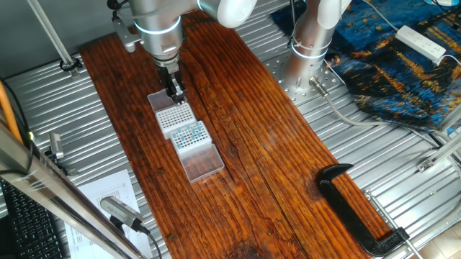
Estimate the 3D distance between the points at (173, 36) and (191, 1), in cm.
9.1
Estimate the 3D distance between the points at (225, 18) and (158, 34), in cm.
15.4
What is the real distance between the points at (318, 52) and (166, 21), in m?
0.581
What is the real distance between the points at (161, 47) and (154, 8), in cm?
11.0
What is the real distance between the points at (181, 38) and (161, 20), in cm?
9.9
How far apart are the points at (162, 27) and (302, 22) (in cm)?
50.3
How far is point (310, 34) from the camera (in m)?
1.027
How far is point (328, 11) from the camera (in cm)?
92.5
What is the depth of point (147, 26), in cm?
69.2
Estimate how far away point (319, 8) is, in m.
0.927
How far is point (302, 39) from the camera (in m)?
1.061
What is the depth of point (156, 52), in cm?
76.4
